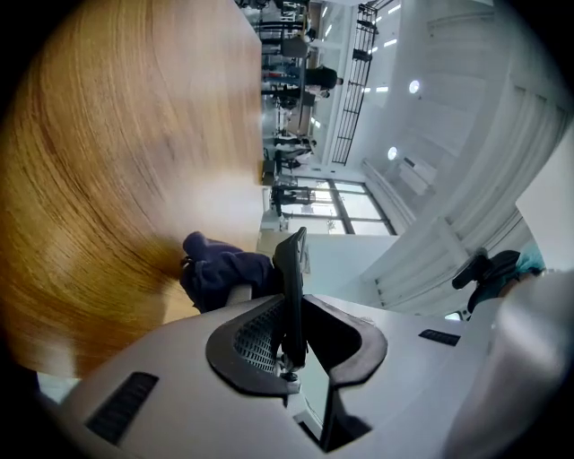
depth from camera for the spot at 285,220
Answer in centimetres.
410.6 cm
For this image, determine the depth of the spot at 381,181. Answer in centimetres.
494.7 cm
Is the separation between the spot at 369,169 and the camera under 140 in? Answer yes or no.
no
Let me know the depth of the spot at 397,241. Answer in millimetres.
1820 mm
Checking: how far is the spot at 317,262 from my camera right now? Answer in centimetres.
297.7 cm
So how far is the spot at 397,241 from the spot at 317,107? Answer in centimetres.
727.3 cm
